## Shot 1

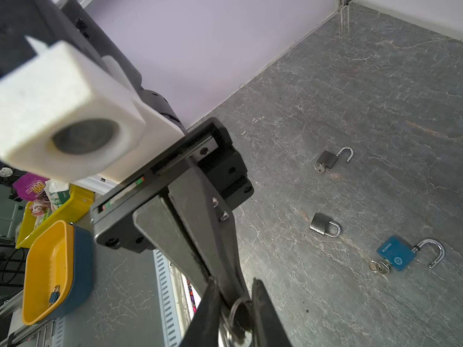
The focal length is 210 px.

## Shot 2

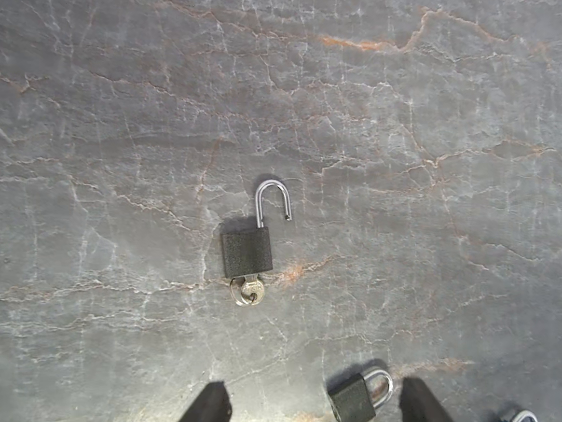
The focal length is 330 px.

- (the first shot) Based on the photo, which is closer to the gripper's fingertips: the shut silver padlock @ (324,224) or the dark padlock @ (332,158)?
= shut silver padlock
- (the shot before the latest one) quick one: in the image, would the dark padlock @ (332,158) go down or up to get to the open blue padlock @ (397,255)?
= down
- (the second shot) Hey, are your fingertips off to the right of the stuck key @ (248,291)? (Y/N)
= Y.
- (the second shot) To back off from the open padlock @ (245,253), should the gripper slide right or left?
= right
